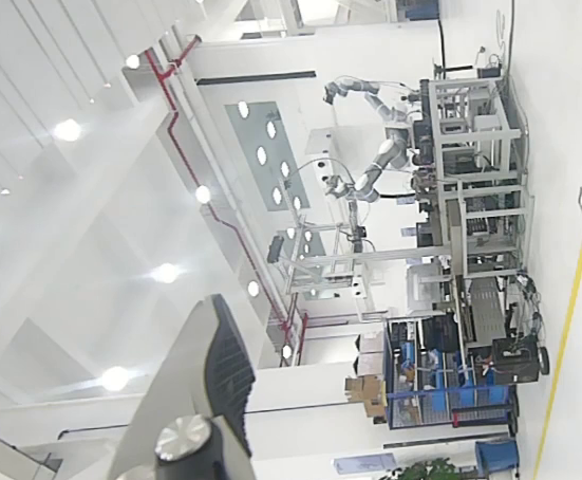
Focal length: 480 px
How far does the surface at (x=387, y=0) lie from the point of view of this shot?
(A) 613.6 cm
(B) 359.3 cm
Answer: (A)
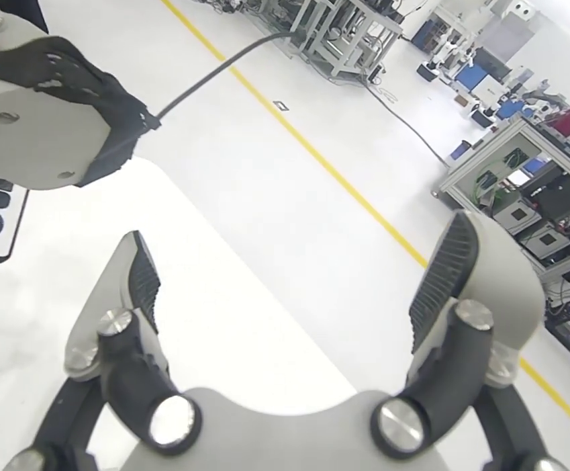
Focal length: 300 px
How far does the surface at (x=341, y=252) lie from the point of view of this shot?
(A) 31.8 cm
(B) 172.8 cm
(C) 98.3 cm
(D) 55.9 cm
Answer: (B)
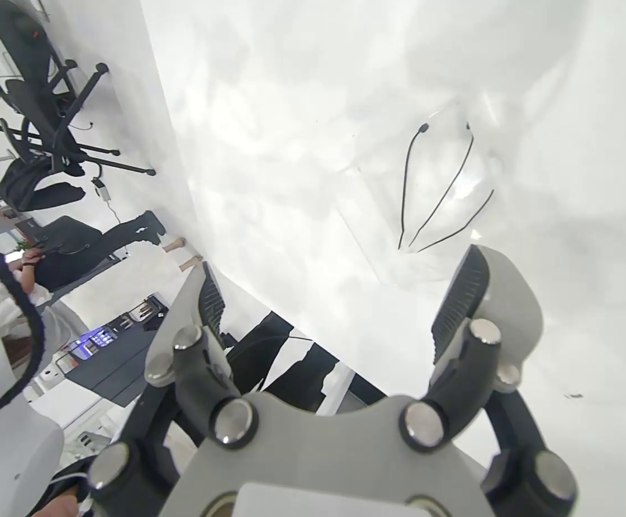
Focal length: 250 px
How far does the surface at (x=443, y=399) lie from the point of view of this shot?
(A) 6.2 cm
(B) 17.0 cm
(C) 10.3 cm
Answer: (A)
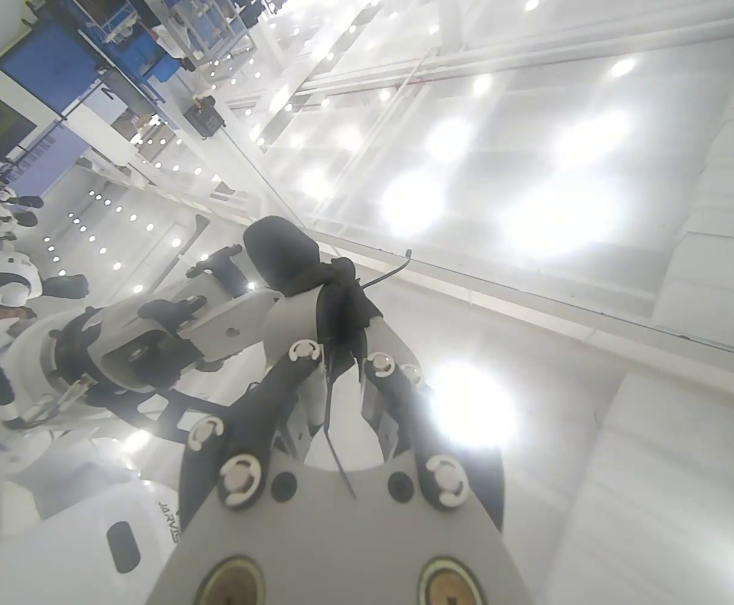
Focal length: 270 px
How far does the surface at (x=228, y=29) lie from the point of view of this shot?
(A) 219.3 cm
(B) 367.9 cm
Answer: (B)
